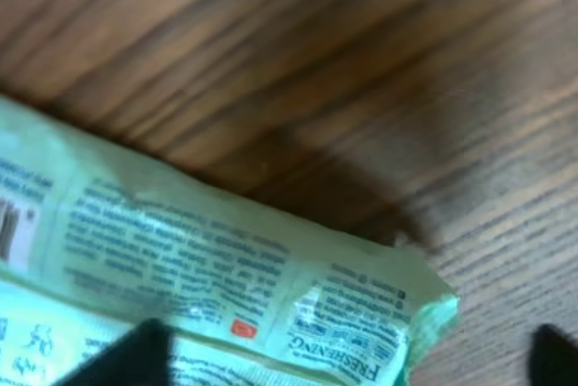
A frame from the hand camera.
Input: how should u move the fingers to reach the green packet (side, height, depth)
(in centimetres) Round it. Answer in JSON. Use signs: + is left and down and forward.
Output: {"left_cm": 6, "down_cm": -2, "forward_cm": 1}
